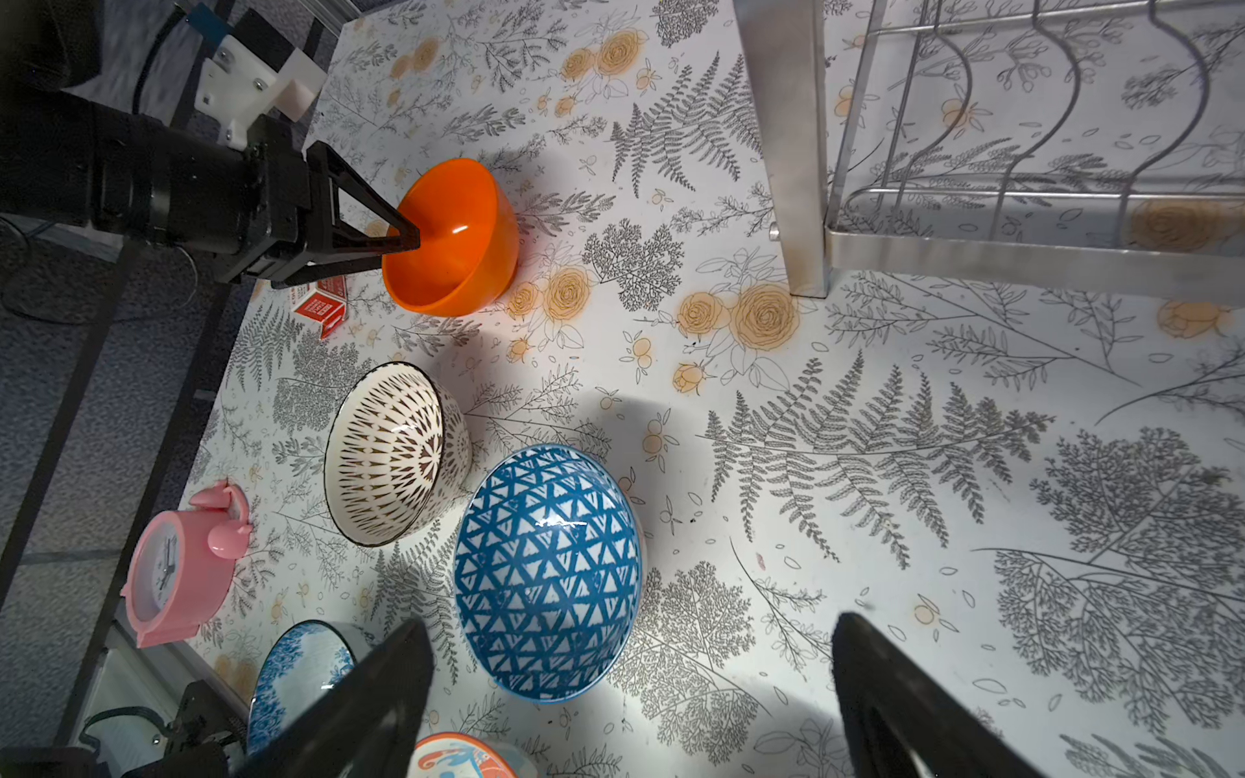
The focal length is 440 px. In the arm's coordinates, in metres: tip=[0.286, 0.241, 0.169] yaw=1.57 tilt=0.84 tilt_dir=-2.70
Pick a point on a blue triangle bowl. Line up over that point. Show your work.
Blue triangle bowl: pixel (546, 572)
Where the gripper would land: (757, 573)
Gap right in the picture ≈ -0.124 m
Gap up in the picture ≈ -0.003 m
Picture right, in the arm's axes = (cos(yaw), sin(yaw)) = (cos(1.57), sin(1.57)) = (0.001, 1.000)
Picture up, in the arm's axes = (-sin(yaw), cos(yaw)) = (-1.000, 0.001)
Move = gap right × picture right + gap up × picture up = -0.124 × (0.001, 1.000) + (-0.003) × (-1.000, 0.001) = (0.003, -0.124) m
Target = tip + move = (0.286, 0.241) + (0.003, -0.124) = (0.289, 0.117) m
Length of the move = √(0.003² + (-0.124)²) = 0.124 m
Lined up to begin with (within 0.02 m)? 0.124 ≥ 0.02, so no
